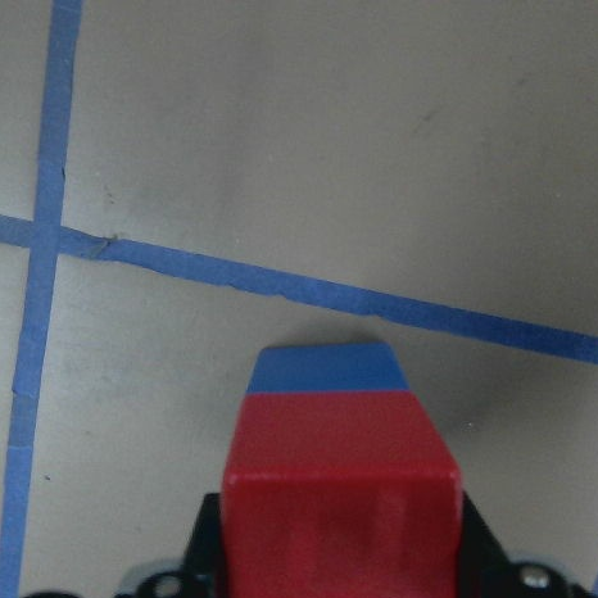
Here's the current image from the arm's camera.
What's the distance from the claw tips to the blue block seen at (326, 368)? Use cm.
=> It's 4.8 centimetres.
Is moving up or moving down in the wrist cam view what aims the gripper at the red block seen at (345, 494)?
=> Up, in the camera frame.
